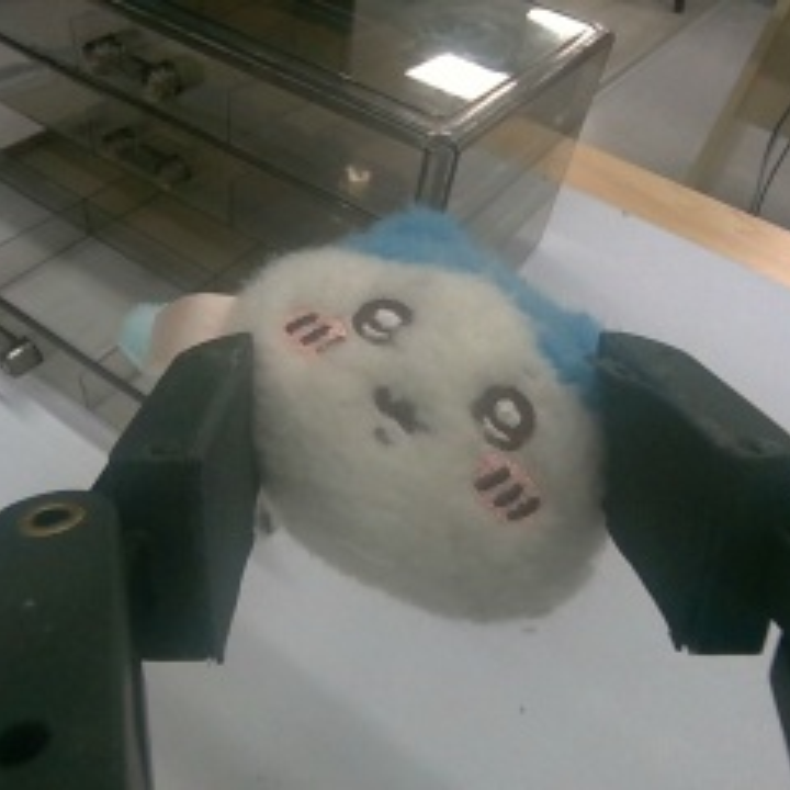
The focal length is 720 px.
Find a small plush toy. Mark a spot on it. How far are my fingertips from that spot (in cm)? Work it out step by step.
Where the fingertips would meet: at (430, 436), depth ≈ 11.2 cm
Small plush toy: at (429, 436), depth ≈ 9.0 cm
Forward = object depth − fingertip depth = 9.0 − 11.2 = -2.2 cm
Right of the fingertips ≈ -0.2 cm
Down from the fingertips ≈ -0.1 cm
Distance = √(forward² + right² + down²) = √((-2.2)² + (-0.2)² + (-0.1)²) = 2.2 cm
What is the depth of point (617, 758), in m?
0.19
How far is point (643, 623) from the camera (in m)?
0.22
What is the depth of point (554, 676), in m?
0.20
